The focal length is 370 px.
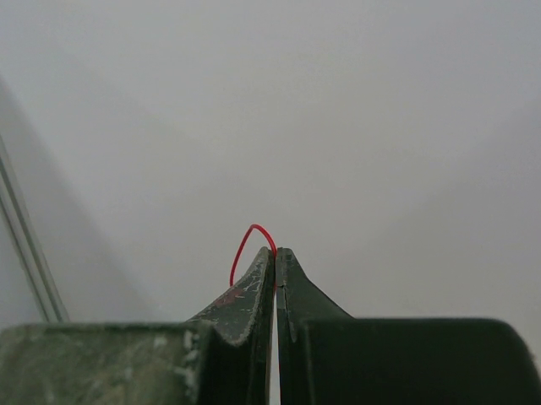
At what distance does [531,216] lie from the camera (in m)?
0.42

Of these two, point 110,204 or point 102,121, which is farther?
point 110,204

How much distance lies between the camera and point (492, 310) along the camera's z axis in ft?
1.54

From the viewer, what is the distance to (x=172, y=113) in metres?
0.54

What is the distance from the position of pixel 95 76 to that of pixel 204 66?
18.8 cm

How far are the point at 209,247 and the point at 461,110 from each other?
41.6 cm

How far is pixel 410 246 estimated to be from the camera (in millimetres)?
485

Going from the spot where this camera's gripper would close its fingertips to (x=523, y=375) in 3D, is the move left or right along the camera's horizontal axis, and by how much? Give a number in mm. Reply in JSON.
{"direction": "right", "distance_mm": 18}

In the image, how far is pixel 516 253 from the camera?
0.44 metres

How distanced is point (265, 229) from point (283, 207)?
4.9 centimetres

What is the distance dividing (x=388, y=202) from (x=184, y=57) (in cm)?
34.1

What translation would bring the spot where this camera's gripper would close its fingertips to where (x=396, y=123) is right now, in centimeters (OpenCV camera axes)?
(15.2, -11.8, 29.2)

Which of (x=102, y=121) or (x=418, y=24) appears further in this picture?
(x=102, y=121)

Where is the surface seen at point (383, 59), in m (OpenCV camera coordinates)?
(0.133, -0.168, 0.423)

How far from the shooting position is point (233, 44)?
18.89 inches

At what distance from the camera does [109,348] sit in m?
0.03

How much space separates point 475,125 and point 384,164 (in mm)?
113

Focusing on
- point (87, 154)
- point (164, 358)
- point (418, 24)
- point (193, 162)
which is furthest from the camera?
point (87, 154)

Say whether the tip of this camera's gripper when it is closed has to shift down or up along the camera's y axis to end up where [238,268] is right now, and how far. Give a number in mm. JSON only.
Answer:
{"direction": "down", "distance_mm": 87}

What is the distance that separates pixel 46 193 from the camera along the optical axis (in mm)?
693

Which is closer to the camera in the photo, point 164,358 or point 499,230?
point 164,358

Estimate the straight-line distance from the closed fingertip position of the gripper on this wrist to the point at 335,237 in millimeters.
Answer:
383

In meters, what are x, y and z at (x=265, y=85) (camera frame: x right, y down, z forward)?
(-0.006, -0.154, 0.483)

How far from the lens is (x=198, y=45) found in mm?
497

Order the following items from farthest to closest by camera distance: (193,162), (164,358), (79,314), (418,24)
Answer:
(79,314) → (193,162) → (418,24) → (164,358)

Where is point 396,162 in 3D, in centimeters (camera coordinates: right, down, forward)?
(16.0, -5.1, 45.6)

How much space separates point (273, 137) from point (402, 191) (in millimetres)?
187
